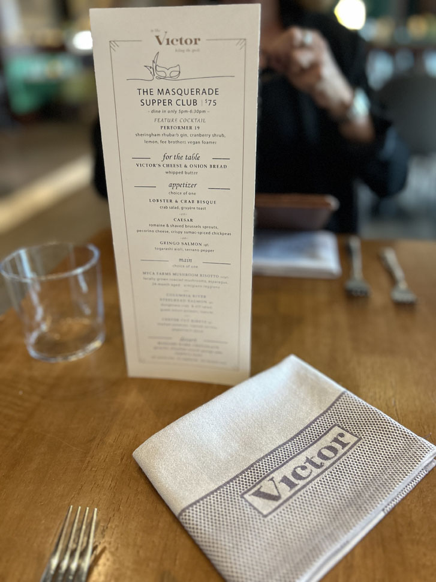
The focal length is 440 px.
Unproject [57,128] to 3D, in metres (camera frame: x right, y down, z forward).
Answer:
(-1.88, -1.90, 5.15)

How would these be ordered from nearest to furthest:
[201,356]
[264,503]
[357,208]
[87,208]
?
[264,503] → [201,356] → [357,208] → [87,208]

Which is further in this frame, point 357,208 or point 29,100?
point 29,100

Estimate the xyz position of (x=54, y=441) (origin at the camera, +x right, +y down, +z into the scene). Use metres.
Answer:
(-0.15, 0.14, 0.40)

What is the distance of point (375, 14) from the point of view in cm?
538

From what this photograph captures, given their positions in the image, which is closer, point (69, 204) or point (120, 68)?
point (120, 68)

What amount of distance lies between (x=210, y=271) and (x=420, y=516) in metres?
0.26

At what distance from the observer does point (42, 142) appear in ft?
14.9

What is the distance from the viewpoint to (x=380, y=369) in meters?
0.49

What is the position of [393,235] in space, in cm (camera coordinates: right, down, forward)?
(97, -30, 242)

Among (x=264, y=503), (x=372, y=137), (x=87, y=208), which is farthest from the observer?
(x=87, y=208)

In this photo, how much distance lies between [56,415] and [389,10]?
644cm

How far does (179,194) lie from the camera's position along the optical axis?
0.40 metres

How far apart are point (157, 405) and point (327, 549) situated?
8.3 inches

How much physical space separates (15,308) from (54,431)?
7.2 inches

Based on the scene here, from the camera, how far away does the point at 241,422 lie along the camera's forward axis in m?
0.39

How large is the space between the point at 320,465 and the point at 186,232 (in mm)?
232

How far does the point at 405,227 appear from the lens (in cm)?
254

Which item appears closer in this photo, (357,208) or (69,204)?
(357,208)

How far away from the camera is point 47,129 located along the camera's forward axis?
16.7ft

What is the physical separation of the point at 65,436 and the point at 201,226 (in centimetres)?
23

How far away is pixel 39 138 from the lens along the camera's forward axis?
4.69m

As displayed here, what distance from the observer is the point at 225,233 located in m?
0.41
